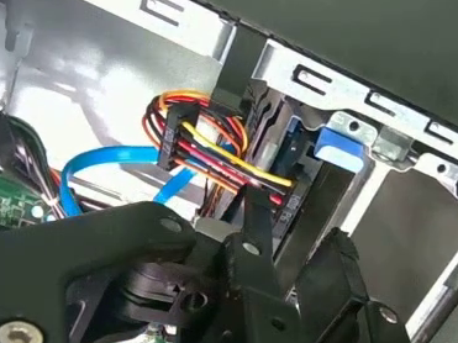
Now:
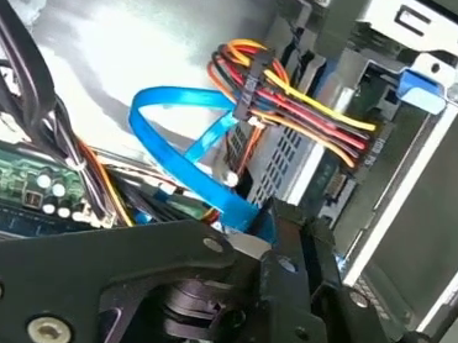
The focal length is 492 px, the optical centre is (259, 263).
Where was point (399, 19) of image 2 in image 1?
[297, 78]
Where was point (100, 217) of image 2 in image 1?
hidden
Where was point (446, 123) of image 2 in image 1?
[376, 183]
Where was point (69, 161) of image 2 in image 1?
[43, 195]
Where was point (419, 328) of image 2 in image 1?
out of view
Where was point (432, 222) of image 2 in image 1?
[396, 281]
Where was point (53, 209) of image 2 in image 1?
hidden
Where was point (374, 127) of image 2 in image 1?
[290, 183]
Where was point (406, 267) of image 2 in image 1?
hidden
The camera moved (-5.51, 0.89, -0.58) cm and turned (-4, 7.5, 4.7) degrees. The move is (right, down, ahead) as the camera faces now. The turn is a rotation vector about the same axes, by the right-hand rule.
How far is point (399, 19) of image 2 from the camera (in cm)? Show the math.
Same point in image 1: (297, 78)
Lens distortion: small
With the camera's turn undone = (297, 78) rotated by (4, -7.5, -4.7) degrees = (216, 38)
Shift in x = 216 - 399 = -183 px
Pixels from centre = 216 - 259 = -43 px
Depth = (focal length * move right - pixels from centre * move ahead) / shift = (492 * (-5.51) - (-43) * (-0.58)) / (-183) = (-2710.92 - 24.94) / (-183) = -2735.86 / (-183) = 15.0 cm
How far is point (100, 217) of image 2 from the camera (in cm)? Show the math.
Same point in image 1: hidden, so can't triangulate
Estimated depth: about 28.7 cm
